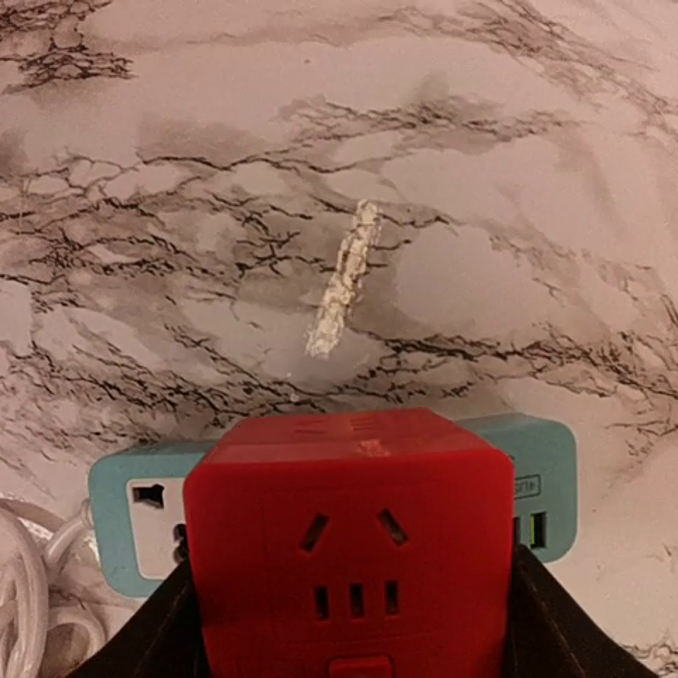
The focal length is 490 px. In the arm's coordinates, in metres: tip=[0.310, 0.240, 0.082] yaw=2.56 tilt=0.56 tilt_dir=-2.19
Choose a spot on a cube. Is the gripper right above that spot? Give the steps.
Cube: pixel (352, 543)
Where the gripper would land: (347, 582)
Gap right in the picture ≈ 0.000 m
Gap up in the picture ≈ 0.014 m
Picture right, in the arm's axes = (cos(yaw), sin(yaw)) = (cos(2.56), sin(2.56)) = (-0.836, 0.549)
Picture up, in the arm's axes = (-sin(yaw), cos(yaw)) = (-0.549, -0.836)
Move = gap right · picture right + gap up · picture up = 0.000 · (-0.836, 0.549) + 0.014 · (-0.549, -0.836) = (-0.008, -0.012) m
Goal = tip + move = (0.310, 0.240) + (-0.008, -0.012) = (0.302, 0.228) m
Distance to move = √((-0.008)² + (-0.012)²) = 0.014 m
Lined up (within 0.02 m)? 0.014 < 0.02, so yes
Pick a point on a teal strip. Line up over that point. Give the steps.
Teal strip: pixel (133, 517)
Where the gripper would land: (347, 582)
Gap right in the picture ≈ -0.066 m
Gap up in the picture ≈ 0.000 m
Picture right, in the arm's axes = (cos(yaw), sin(yaw)) = (cos(2.56), sin(2.56)) = (-0.836, 0.549)
Picture up, in the arm's axes = (-sin(yaw), cos(yaw)) = (-0.549, -0.836)
Move = gap right · picture right + gap up · picture up = -0.066 · (-0.836, 0.549) + 0.000 · (-0.549, -0.836) = (0.055, -0.036) m
Goal = tip + move = (0.310, 0.240) + (0.055, -0.036) = (0.365, 0.204) m
Distance to move = √(0.055² + (-0.036)²) = 0.066 m
Lined up to begin with (within 0.02 m)? 0.066 ≥ 0.02, so no
